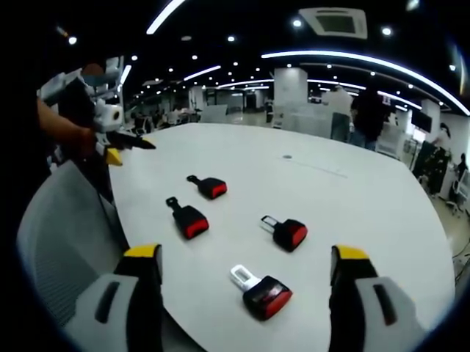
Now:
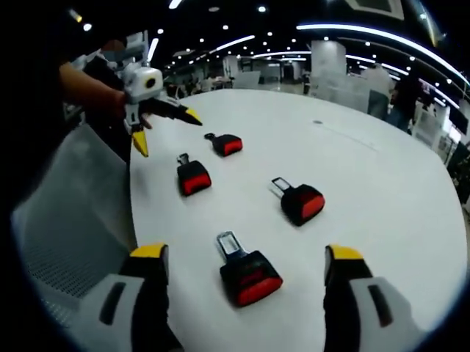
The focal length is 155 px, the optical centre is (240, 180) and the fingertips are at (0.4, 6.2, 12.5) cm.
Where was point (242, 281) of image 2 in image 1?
[263, 299]
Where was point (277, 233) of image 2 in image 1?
[275, 260]
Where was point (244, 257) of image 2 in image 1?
[260, 282]
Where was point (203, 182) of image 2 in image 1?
[202, 227]
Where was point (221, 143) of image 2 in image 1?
[207, 187]
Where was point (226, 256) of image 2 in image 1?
[242, 284]
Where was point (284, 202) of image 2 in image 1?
[275, 235]
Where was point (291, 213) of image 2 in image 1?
[283, 243]
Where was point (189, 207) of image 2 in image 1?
[194, 249]
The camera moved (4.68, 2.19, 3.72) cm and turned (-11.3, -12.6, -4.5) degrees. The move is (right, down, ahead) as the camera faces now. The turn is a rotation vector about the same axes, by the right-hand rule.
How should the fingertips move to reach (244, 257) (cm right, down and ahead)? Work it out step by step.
Match in image 1: (260, 282)
Lens distortion: significant, but it mostly cancels in the depth
Without the rotation = (260, 282) rotated by (11.3, 12.6, 4.5) degrees = (286, 249)
Parallax in x = 286 - 244 = 42 px
Pixels from centre = 286 - 240 = 46 px
Depth = (focal length * move right - pixels from centre * move ahead) / parallax = (155 * 4.68 - 46 * 3.72) / 42 = (725.4 - 171.12) / 42 = 554.28 / 42 = 13.2 cm
Right of the camera ≈ 0.4 cm
Down from the camera ≈ 7.2 cm
Offset = (right, down, depth) - fingertips = (0.4, 7.2, 13.2) - (0.4, 6.2, 12.5) = (0.0, 1.0, 0.7) cm
Would the fingertips close on that exact spot? maybe
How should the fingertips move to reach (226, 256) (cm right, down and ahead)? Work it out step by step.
Match in image 1: (242, 284)
Lens distortion: significant, but it mostly cancels in the depth
Without the rotation = (242, 284) rotated by (11.3, 12.6, 4.5) degrees = (268, 247)
Parallax in x = 268 - 226 = 42 px
Pixels from centre = 268 - 240 = 28 px
Depth = (focal length * move right - pixels from centre * move ahead) / parallax = (155 * 4.68 - 28 * 3.72) / 42 = (725.4 - 104.16) / 42 = 621.24 / 42 = 14.8 cm
Right of the camera ≈ -1.4 cm
Down from the camera ≈ 8.0 cm
Offset = (right, down, depth) - fingertips = (-1.4, 8.0, 14.8) - (0.4, 6.2, 12.5) = (-1.8, 1.8, 2.3) cm
Would the fingertips close on that exact spot? no
